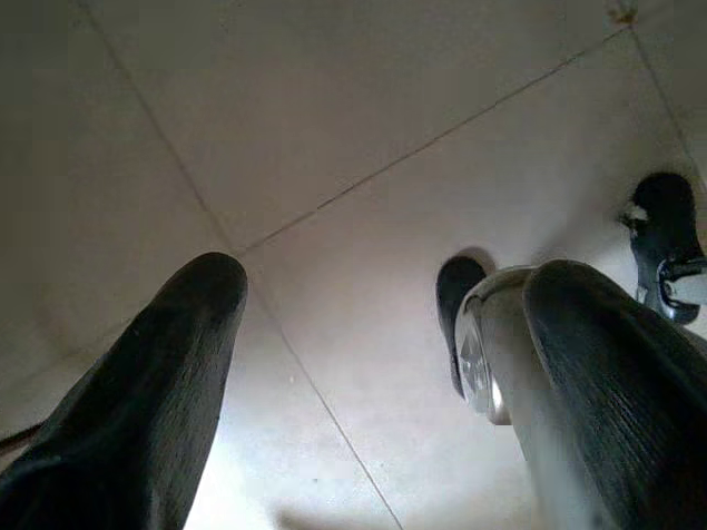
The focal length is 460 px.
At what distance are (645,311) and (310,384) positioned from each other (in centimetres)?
61.3

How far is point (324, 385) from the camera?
0.653 m

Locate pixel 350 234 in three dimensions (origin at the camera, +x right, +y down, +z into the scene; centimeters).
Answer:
(-0.4, -4.2, 62.3)

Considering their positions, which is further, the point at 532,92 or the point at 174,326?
the point at 532,92

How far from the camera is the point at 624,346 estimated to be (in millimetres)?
70

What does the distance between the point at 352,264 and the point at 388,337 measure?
11.6cm

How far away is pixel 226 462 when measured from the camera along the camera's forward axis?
2.289ft

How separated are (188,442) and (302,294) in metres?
0.575

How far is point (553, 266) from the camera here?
10.0 cm

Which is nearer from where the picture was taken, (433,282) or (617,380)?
(617,380)

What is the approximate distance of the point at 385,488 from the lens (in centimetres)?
66.6

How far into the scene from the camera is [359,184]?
2.008 ft

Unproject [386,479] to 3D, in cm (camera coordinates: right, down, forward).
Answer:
(4.9, 31.6, 66.5)

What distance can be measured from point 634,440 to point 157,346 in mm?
71

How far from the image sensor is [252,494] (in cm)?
69.8

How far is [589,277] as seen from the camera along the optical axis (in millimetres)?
90

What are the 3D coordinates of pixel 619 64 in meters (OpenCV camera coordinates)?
(0.341, -0.258, 0.571)

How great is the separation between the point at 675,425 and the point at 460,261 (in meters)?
0.556

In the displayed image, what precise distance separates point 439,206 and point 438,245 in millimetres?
53

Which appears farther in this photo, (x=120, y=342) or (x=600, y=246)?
(x=600, y=246)

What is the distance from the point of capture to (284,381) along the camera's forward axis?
664mm
